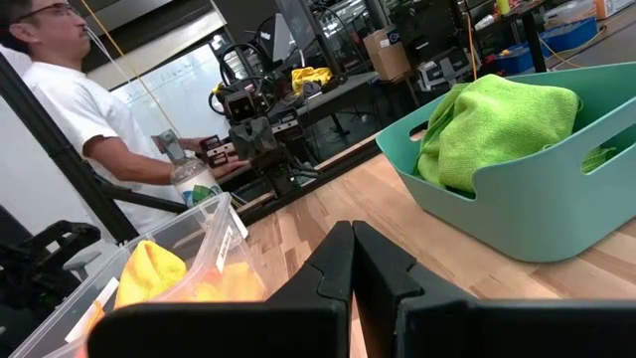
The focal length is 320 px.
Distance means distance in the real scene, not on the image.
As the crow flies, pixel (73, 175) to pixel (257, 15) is 9 ft.
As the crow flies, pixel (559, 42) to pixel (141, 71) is 14 ft.
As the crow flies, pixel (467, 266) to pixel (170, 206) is 2 ft.
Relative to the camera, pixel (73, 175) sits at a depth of 2 ft.
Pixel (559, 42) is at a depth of 11 ft.
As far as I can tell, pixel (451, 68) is 10 ft from the camera.
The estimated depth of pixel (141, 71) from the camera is 11 ft.
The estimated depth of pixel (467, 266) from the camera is 1 ft.
